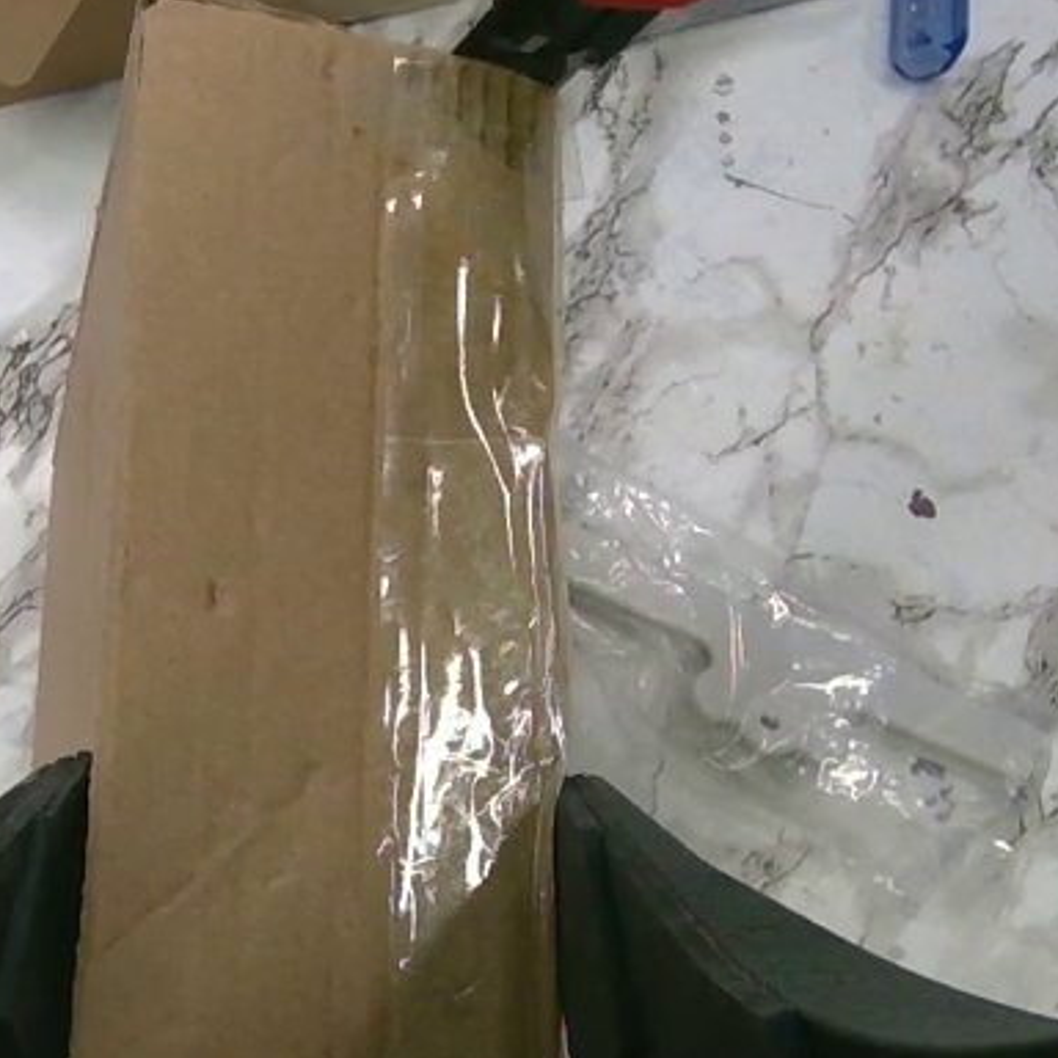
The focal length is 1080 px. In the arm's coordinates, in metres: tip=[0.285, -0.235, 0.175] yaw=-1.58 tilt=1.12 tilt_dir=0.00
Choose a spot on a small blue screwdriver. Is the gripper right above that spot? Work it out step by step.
Small blue screwdriver: pixel (927, 45)
Spot straight below the gripper: (326, 800)
Gap right in the image ~ 0.182 m
Gap up in the image ~ 0.260 m
Image right, in the arm's axes = (cos(yaw), sin(yaw)) = (cos(-1.58), sin(-1.58)) = (-0.009, -1.000)
Image up, in the arm's axes = (-sin(yaw), cos(yaw)) = (1.000, -0.009)
Move = gap right * image right + gap up * image up = 0.182 * (-0.009, -1.000) + 0.260 * (1.000, -0.009) = (0.258, -0.184) m
Target = tip + move = (0.285, -0.235) + (0.258, -0.184) = (0.543, -0.419) m
Distance to move = sqrt(0.258**2 + (-0.184)**2) = 0.317 m
Lined up (within 0.02 m)? 0.317 >= 0.02, so no
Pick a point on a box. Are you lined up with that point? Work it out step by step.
Box: pixel (301, 610)
Spot straight below the gripper: (326, 800)
Gap right in the image ~ -0.002 m
Gap up in the image ~ 0.022 m
Image right, in the arm's axes = (cos(yaw), sin(yaw)) = (cos(-1.58), sin(-1.58)) = (-0.009, -1.000)
Image up, in the arm's axes = (-sin(yaw), cos(yaw)) = (1.000, -0.009)
Move = gap right * image right + gap up * image up = -0.002 * (-0.009, -1.000) + 0.022 * (1.000, -0.009) = (0.022, 0.002) m
Target = tip + move = (0.285, -0.235) + (0.022, 0.002) = (0.307, -0.233) m
Distance to move = sqrt(0.022**2 + 0.002**2) = 0.022 m
Lined up (within 0.02 m)? 0.022 >= 0.02, so no
